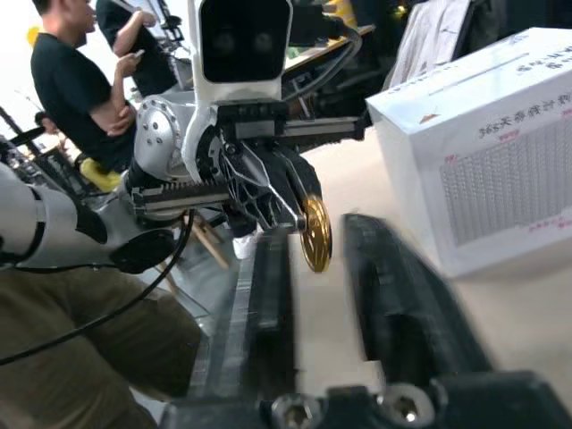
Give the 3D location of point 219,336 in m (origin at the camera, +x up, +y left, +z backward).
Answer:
(-0.023, 0.011, -0.065)

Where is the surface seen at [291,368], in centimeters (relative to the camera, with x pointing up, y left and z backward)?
(-3.0, -0.2, -6.9)

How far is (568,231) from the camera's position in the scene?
0.924ft

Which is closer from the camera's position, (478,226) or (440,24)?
(478,226)

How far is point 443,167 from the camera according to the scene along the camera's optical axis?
0.26m

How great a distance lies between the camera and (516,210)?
274 millimetres

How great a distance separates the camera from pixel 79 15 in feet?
3.74

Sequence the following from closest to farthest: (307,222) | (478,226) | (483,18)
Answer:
(307,222) → (478,226) → (483,18)

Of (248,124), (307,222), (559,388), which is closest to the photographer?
(307,222)

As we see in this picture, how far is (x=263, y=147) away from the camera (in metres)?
0.16

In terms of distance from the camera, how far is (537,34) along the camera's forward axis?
302 mm

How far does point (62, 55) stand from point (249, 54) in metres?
1.18

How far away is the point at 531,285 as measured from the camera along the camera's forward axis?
0.29m

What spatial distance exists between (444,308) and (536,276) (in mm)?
300

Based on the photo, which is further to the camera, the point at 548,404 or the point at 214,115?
the point at 214,115

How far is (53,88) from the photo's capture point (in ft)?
3.56

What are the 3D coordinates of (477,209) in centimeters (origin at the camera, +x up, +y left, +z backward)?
(0.3, -15.6, -27.5)

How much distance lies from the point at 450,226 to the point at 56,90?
1.23 m

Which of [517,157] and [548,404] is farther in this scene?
[517,157]

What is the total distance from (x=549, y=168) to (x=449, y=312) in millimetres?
263

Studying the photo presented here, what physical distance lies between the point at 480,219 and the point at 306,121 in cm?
17.8

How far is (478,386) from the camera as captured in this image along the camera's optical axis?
0.05 m

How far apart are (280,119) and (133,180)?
0.677 feet
